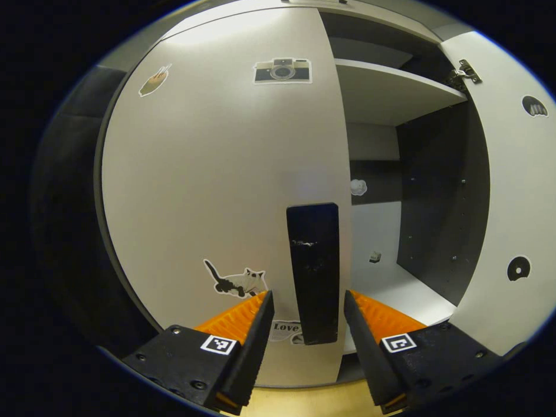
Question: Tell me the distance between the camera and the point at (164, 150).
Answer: around 0.133 m

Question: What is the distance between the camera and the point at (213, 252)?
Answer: around 0.146 m

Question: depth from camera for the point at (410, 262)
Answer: around 0.379 m

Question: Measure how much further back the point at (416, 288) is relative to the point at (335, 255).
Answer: around 0.204 m

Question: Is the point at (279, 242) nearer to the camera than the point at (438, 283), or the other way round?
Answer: the point at (279, 242)

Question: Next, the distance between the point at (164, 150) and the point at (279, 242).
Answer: around 0.131 m

